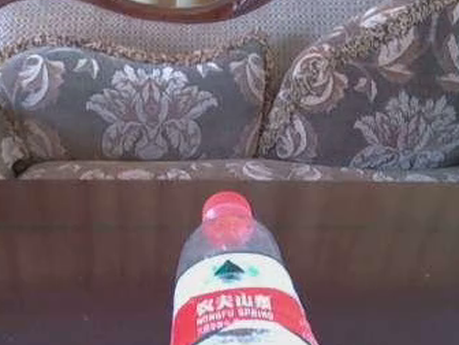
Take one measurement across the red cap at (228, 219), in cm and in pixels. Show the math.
Real size ~ 3.0 cm
Opposite edges: (202, 219), (253, 219)
Apparent size = 253 - 202 = 51 px
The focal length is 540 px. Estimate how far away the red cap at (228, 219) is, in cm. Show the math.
Depth = focal length * real size / apparent size = 540 * 3.0 / 51 = 31.8 cm
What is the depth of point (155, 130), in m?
1.342
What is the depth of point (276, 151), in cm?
139.1
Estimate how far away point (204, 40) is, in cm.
144.3
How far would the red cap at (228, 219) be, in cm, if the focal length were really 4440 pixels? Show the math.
Depth = focal length * real size / apparent size = 4440 * 3.0 / 51 = 261.2 cm
